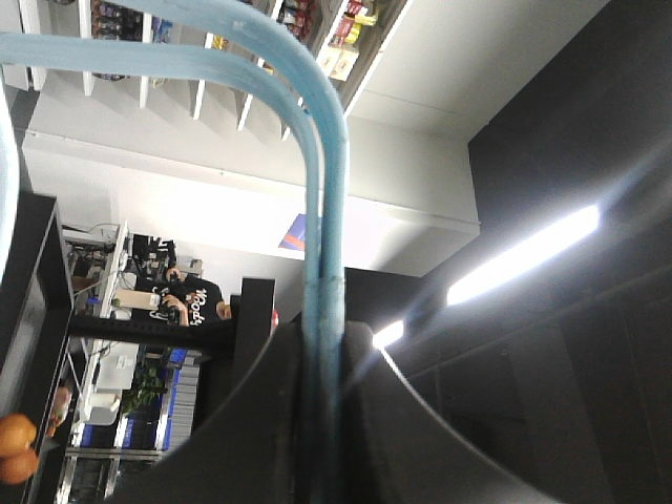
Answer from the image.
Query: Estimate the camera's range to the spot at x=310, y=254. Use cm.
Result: The spot at x=310, y=254 sits about 11.3 cm away.
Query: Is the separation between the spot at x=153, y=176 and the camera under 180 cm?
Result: no
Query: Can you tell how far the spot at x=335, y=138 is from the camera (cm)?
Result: Looks like 10.3 cm.
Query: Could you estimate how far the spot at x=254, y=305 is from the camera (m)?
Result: About 1.525 m from the camera.
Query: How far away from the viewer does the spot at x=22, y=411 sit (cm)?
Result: The camera is 147.0 cm from the spot at x=22, y=411.
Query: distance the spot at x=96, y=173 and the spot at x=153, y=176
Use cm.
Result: I get 34.7 cm.
